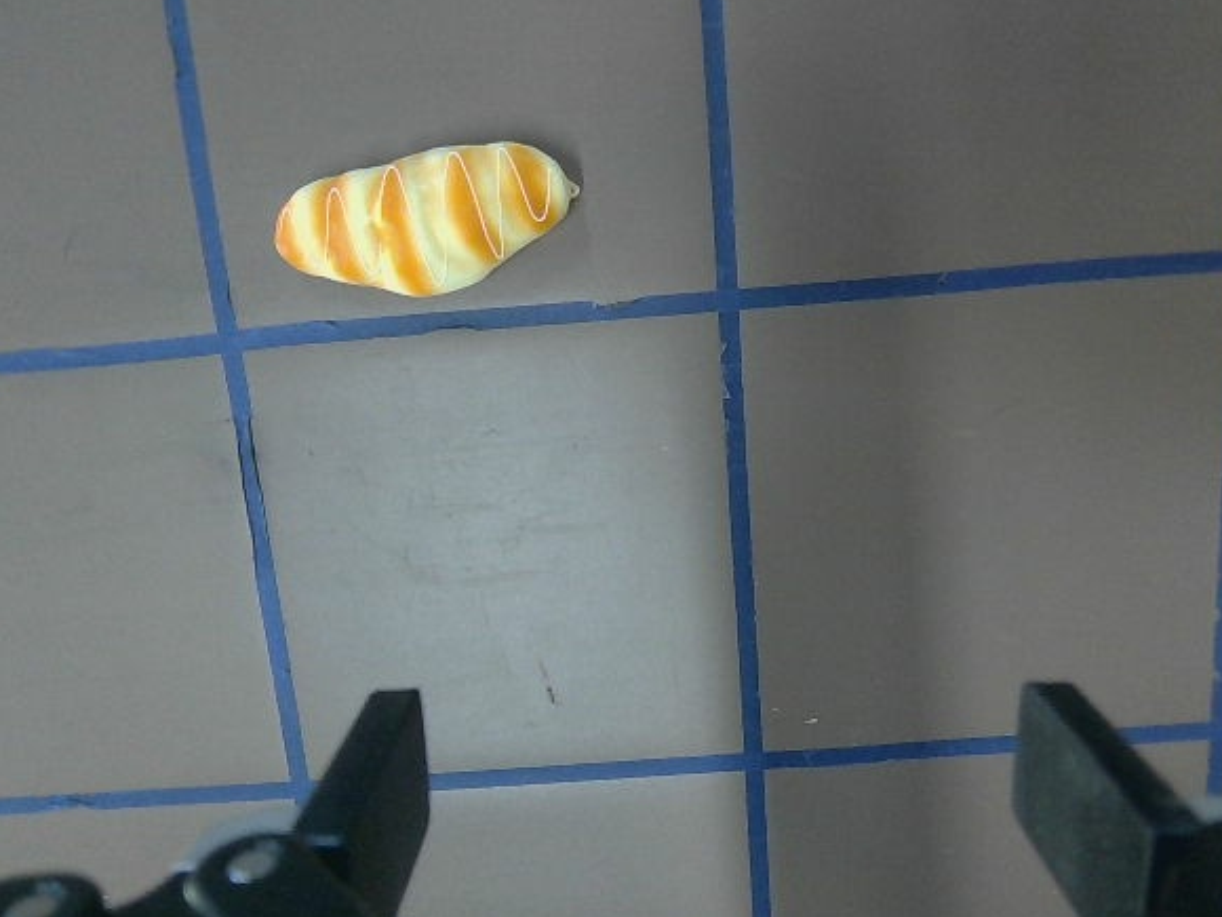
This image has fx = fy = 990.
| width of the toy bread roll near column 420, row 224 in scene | 5.9 centimetres |
